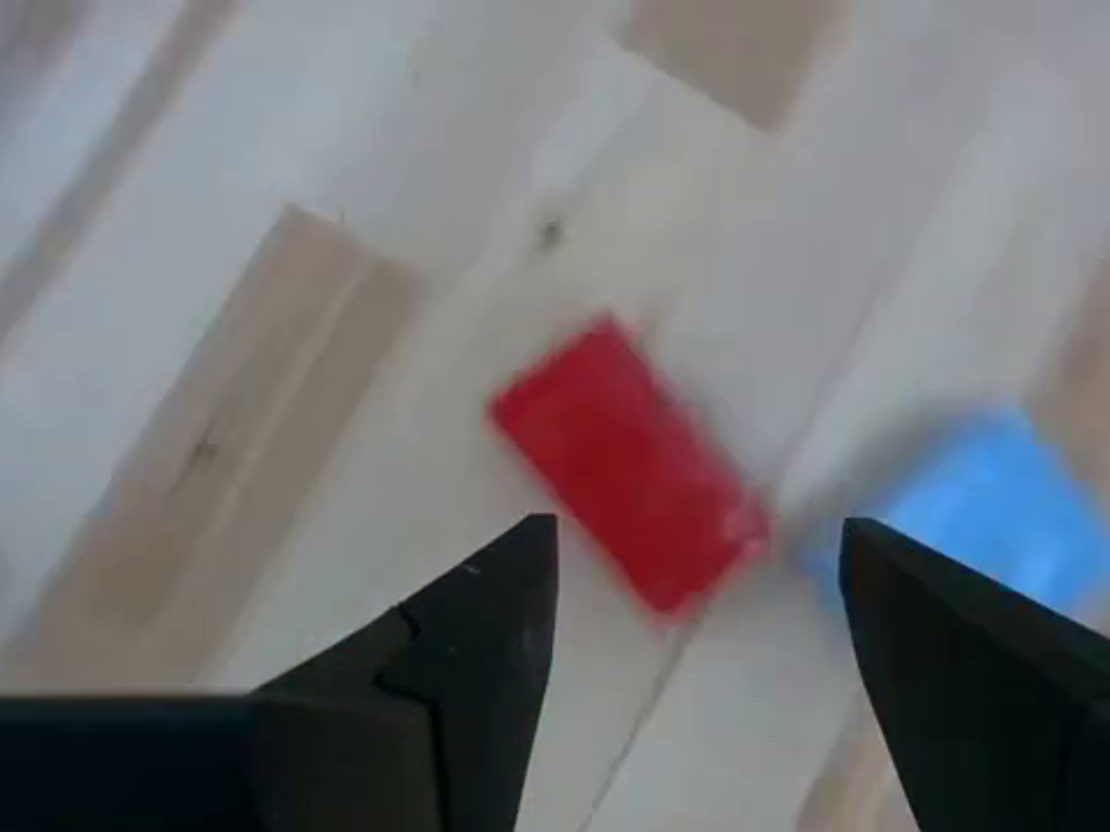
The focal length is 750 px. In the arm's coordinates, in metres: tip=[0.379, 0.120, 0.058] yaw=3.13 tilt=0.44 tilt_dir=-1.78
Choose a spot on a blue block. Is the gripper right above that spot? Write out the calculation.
Blue block: at (997, 521)
Spot straight below the gripper: (656, 523)
Gap right in the image ≈ 0.070 m
Gap up in the image ≈ 0.001 m
Image right, in the arm's axes = (cos(yaw), sin(yaw)) = (cos(3.13), sin(3.13)) = (-1.000, 0.012)
Image up, in the arm's axes = (-sin(yaw), cos(yaw)) = (-0.012, -1.000)
Move = gap right × image right + gap up × image up = 0.070 × (-1.000, 0.012) + 0.001 × (-0.012, -1.000) = (-0.070, 0.000) m
New position = tip + move = (0.379, 0.120) + (-0.070, 0.000) = (0.309, 0.120) m
Distance to move = √((-0.070)² + 0.000²) = 0.070 m
Lined up (within 0.02 m)? 0.070 ≥ 0.02, so no
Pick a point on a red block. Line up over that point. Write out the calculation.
Red block: at (630, 465)
Spot straight below the gripper: (656, 523)
Gap right in the image ≈ -0.006 m
Gap up in the image ≈ 0.013 m
Image right, in the arm's axes = (cos(yaw), sin(yaw)) = (cos(3.13), sin(3.13)) = (-1.000, 0.012)
Image up, in the arm's axes = (-sin(yaw), cos(yaw)) = (-0.012, -1.000)
Move = gap right × image right + gap up × image up = -0.006 × (-1.000, 0.012) + 0.013 × (-0.012, -1.000) = (0.006, -0.013) m
New position = tip + move = (0.379, 0.120) + (0.006, -0.013) = (0.385, 0.107) m
Distance to move = √(0.006² + (-0.013)²) = 0.014 m
Lined up before moving (within 0.02 m)? 0.014 < 0.02, so yes
